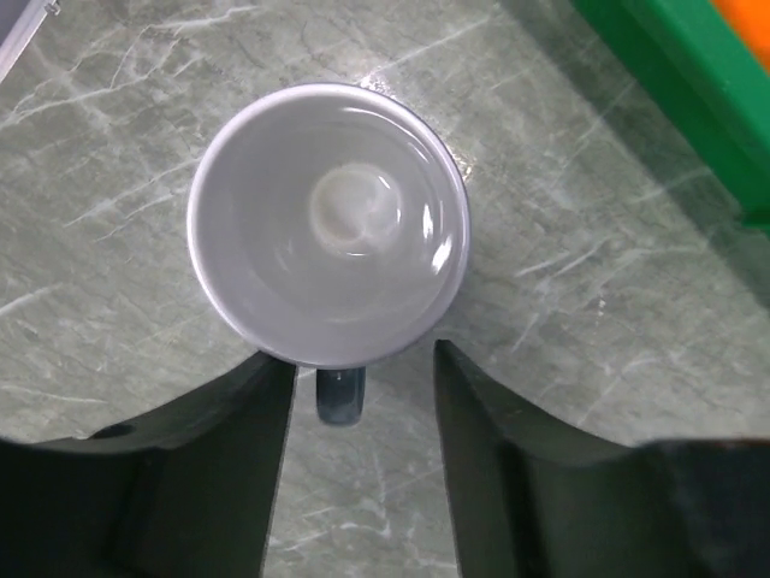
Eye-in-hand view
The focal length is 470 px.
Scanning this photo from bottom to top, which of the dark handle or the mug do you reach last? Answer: The mug.
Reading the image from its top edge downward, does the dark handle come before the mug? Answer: No.
